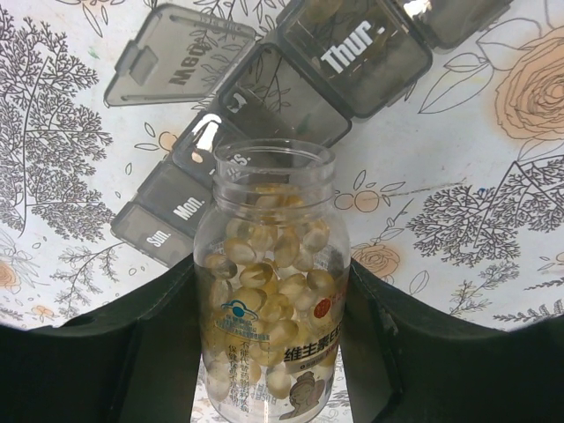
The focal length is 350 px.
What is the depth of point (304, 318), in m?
0.101
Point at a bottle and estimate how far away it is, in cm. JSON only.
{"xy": [273, 244], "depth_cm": 9.7}
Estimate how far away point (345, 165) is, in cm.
14.6
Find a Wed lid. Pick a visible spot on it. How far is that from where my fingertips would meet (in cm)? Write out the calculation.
Where the fingertips would meet: at (271, 256), depth ≈ 14.9 cm
Wed lid: at (182, 52), depth ≈ 12.3 cm
Ahead = object depth - fingertip depth = 12.3 - 14.9 = -2.6 cm
Right of the fingertips ≈ -3.2 cm
Down from the fingertips ≈ -7.6 cm
Total distance = √(ahead² + right² + down²) = √((-2.6)² + (-3.2)² + (-7.6)²) = 8.6 cm
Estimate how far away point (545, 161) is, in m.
0.134
